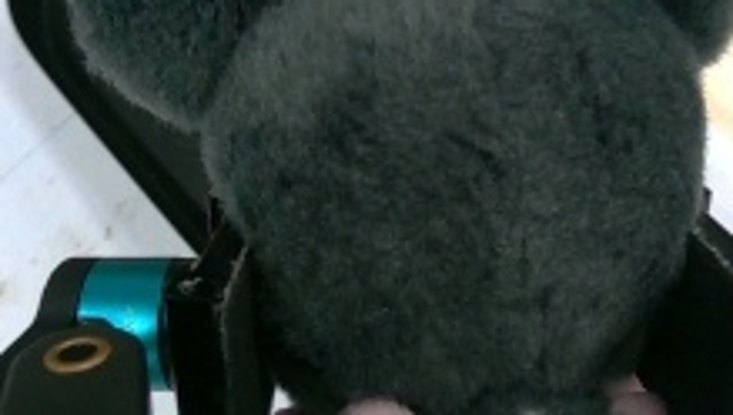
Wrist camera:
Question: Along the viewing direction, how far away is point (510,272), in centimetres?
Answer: It's roughly 6.0 centimetres from the lens.

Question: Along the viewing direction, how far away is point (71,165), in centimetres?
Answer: It's roughly 33.7 centimetres from the lens.

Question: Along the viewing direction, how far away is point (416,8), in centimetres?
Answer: It's roughly 6.0 centimetres from the lens.

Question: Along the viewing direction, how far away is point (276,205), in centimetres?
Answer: It's roughly 6.4 centimetres from the lens.

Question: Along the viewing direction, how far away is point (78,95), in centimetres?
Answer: It's roughly 33.4 centimetres from the lens.

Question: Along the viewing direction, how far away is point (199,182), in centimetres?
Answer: It's roughly 32.3 centimetres from the lens.

